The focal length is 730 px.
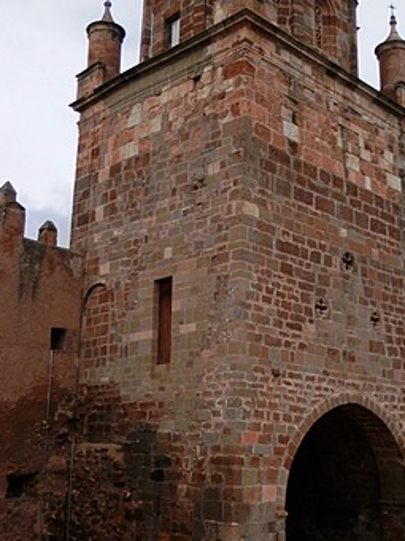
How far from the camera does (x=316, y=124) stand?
10982 mm

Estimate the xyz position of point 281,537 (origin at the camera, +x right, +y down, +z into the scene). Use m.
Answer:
(0.99, 3.27, 9.23)

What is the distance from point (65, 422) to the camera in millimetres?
11478

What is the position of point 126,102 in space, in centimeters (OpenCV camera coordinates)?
(-126, -278, 1205)

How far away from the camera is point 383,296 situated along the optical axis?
1162 cm

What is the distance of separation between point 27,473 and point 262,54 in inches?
270

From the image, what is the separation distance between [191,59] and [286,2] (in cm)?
245

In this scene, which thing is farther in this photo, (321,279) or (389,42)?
(389,42)

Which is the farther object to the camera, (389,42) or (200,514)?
(389,42)

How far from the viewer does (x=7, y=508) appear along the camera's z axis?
10.5 m

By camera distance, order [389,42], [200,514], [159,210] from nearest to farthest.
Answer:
[200,514] < [159,210] < [389,42]

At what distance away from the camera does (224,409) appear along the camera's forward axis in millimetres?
9154

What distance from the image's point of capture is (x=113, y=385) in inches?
438

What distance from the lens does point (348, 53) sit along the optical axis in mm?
13050

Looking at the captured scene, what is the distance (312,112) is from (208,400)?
4597 millimetres

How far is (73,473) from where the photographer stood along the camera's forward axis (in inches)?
437

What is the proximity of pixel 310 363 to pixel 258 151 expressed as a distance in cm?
298

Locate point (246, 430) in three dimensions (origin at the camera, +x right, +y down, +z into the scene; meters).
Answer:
(0.55, 1.93, 9.05)

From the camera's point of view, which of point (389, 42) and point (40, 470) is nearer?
point (40, 470)

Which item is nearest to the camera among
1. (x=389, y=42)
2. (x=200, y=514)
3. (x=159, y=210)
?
(x=200, y=514)

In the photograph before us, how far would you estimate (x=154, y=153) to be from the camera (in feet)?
37.0

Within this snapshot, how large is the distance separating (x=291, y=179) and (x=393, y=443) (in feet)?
14.5

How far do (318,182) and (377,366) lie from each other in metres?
2.98
